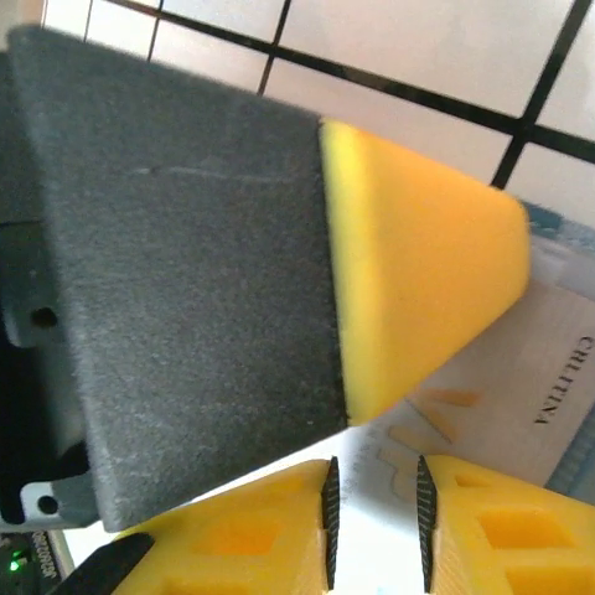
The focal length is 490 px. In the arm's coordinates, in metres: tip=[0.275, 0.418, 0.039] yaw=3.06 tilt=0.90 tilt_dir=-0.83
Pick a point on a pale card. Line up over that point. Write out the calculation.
Pale card: pixel (528, 384)
Spot straight below the gripper: (455, 459)
Error right in the image ≈ 0.019 m
Error up in the image ≈ 0.018 m
Image right, in the arm's axes = (cos(yaw), sin(yaw)) = (cos(3.06), sin(3.06)) = (-0.997, 0.082)
Image up, in the arm's axes = (-sin(yaw), cos(yaw)) = (-0.082, -0.997)
Move = error right * image right + error up * image up = 0.019 * (-0.997, 0.082) + 0.018 * (-0.082, -0.997) = (-0.020, -0.016) m
New position = tip + move = (0.275, 0.418) + (-0.020, -0.016) = (0.255, 0.402) m
Distance to move = sqrt((-0.020)^2 + (-0.016)^2) = 0.026 m
Lined up before the move (within 0.02 m)? 0.026 >= 0.02, so no
